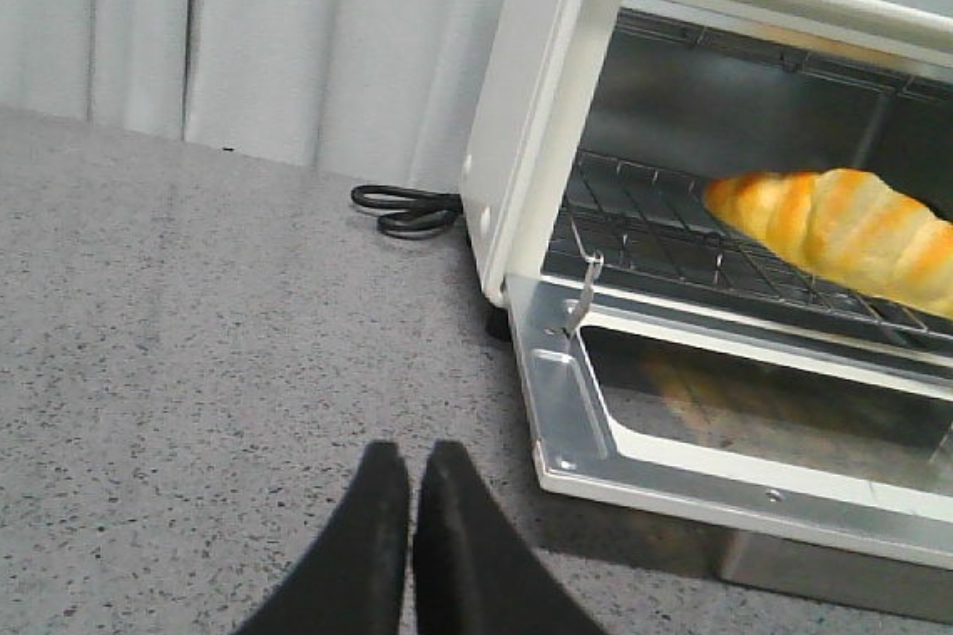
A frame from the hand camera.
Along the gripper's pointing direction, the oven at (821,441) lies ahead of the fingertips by 25.3 centimetres.
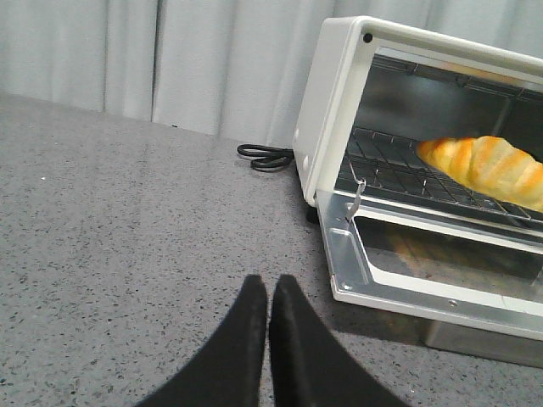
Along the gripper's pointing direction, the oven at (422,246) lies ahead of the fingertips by 29.4 centimetres.
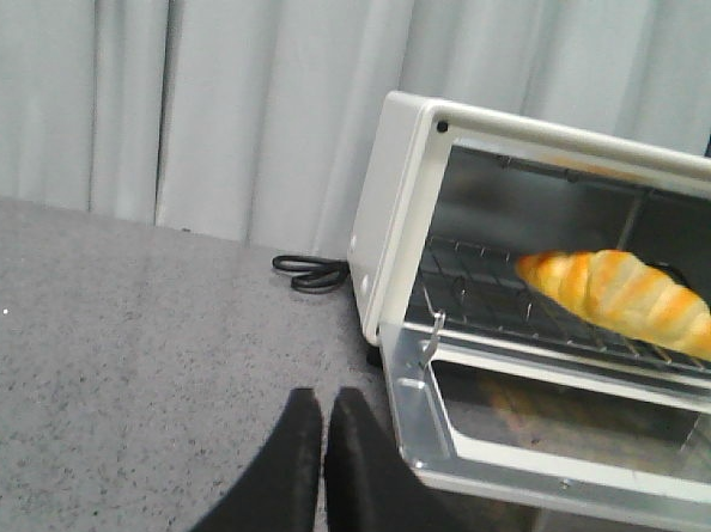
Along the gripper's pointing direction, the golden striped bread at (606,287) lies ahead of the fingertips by 27.3 centimetres.
